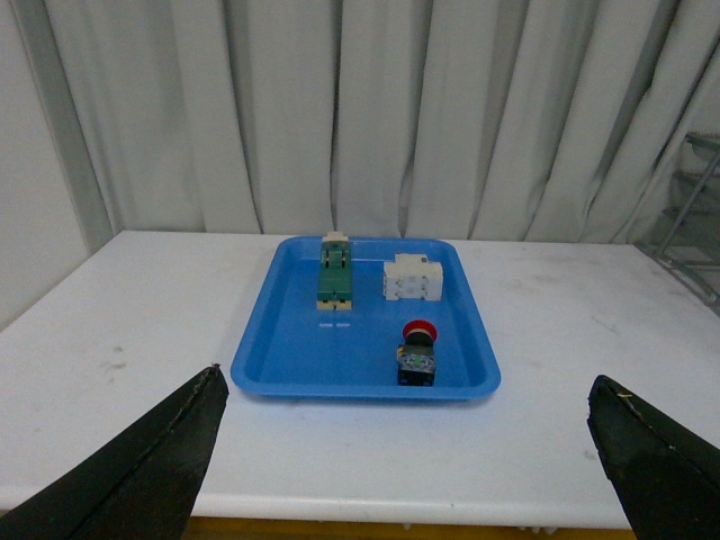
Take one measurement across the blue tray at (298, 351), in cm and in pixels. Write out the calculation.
Actual size ≈ 26.2 cm
Opposite edges: (249, 317), (480, 320)
Size in pixels = √((480 - 249)² + (320 - 317)²) = 231 px
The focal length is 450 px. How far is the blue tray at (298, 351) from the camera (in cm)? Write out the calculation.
Distance from the camera = focal length × actual size / size in pixels = 450 × 26.2 / 231 = 51.0 cm
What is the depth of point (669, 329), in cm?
56.0
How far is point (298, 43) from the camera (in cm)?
58.6
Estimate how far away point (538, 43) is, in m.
0.577
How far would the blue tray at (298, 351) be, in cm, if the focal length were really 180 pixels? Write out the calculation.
Distance from the camera = focal length × actual size / size in pixels = 180 × 26.2 / 231 = 20.4 cm
